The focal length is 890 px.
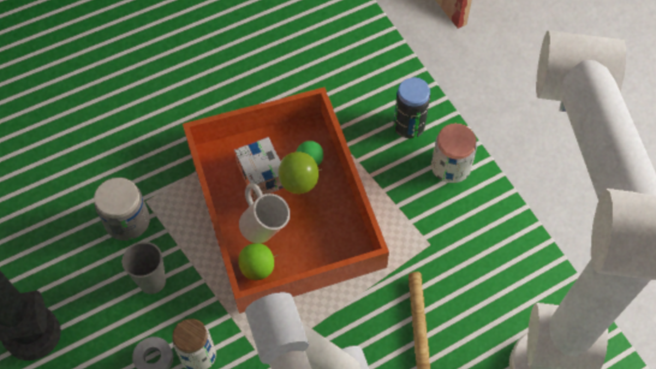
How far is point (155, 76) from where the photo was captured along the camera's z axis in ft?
6.495

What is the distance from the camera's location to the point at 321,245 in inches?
69.84

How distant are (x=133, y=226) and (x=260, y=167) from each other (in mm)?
268

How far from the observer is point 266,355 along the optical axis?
1.134m

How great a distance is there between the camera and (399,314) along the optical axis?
1.705 meters

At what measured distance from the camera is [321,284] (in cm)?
171.5

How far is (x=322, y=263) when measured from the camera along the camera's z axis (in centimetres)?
175.5

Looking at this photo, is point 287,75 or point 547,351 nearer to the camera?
point 547,351

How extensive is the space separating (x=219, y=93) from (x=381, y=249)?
0.537 m

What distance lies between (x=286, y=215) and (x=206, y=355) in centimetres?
29.2

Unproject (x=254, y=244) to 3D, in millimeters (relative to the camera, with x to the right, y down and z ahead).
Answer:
(-140, 114, 1708)

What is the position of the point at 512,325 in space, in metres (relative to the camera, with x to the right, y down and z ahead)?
(0.356, 0.272, 1.692)

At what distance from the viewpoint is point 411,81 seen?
1806 mm

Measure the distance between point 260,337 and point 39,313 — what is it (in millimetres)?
614

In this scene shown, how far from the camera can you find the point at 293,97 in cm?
186.0
